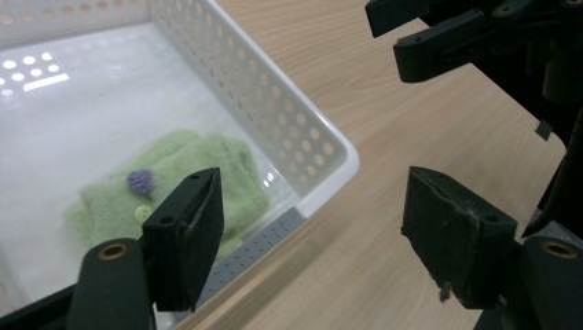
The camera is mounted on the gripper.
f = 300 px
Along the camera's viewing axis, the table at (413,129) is 36.7 cm out.
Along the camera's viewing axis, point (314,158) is 23.0 cm out.
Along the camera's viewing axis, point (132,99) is 26.6 cm out.
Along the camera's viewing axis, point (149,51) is 30.0 cm out.
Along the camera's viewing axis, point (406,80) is 15.9 cm out.
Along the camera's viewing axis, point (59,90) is 24.8 cm out.
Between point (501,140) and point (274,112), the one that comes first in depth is point (274,112).
